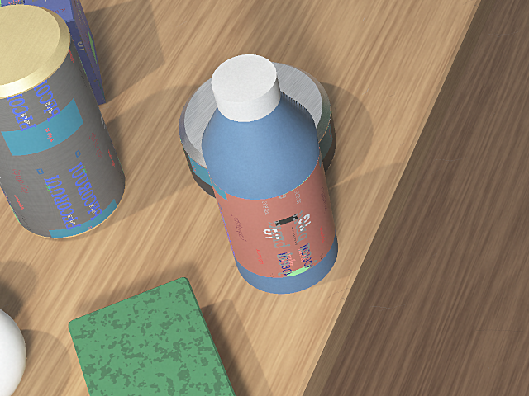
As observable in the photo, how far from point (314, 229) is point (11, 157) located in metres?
0.16

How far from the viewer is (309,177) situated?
0.60 metres

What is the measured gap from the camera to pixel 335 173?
69.7 cm

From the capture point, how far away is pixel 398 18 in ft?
2.52

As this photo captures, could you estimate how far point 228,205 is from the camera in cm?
60.6

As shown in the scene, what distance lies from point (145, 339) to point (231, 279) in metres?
0.07

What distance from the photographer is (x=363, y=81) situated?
2.423 ft

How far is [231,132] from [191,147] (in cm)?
10.8

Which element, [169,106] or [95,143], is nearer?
[95,143]

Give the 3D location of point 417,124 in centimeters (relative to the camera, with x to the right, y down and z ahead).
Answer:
(8.6, -4.1, 71.0)

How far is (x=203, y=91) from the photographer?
70.4cm

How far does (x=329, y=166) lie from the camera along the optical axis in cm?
69.5

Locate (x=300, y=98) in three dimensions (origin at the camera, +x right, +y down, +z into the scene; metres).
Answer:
(0.020, -0.055, 0.689)

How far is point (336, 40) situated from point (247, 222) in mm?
197

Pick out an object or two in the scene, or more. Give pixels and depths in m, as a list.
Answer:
- can [52,129]: 0.632 m

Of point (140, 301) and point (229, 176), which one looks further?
point (140, 301)

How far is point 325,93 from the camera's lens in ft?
2.27

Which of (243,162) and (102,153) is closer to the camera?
(243,162)
